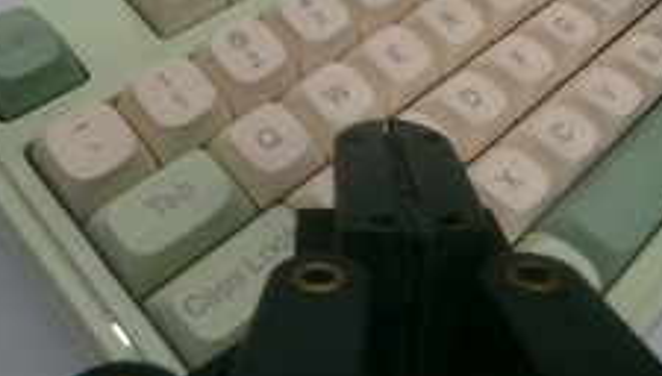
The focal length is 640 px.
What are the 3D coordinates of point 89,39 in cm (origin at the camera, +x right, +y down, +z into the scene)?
(-5.3, -3.3, 13.7)

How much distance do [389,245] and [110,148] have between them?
2.62 inches

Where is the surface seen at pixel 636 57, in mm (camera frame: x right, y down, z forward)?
(75, -32, 156)

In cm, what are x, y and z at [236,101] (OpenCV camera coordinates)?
(-2.0, -1.8, 13.4)

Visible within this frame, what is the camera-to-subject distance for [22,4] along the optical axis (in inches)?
5.44

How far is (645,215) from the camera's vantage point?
136 mm

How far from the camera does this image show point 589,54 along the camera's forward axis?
159 millimetres

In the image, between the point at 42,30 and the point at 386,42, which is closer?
the point at 42,30

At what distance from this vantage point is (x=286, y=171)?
0.126m

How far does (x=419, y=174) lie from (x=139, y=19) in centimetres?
8.9

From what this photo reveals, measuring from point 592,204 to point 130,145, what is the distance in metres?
0.094

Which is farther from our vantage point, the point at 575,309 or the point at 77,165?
the point at 77,165

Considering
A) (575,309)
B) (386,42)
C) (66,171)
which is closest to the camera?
(575,309)

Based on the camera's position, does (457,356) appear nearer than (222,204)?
Yes

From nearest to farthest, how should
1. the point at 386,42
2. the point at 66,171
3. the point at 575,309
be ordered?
the point at 575,309
the point at 66,171
the point at 386,42

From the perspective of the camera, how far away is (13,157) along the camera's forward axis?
4.77 inches

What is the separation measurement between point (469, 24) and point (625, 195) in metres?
0.053

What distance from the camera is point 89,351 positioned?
126 mm

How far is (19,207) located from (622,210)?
0.395 feet

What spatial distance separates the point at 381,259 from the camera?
75 mm

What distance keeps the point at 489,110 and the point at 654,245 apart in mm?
44

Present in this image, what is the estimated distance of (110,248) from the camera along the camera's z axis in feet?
0.376

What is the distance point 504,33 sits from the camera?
0.161 metres
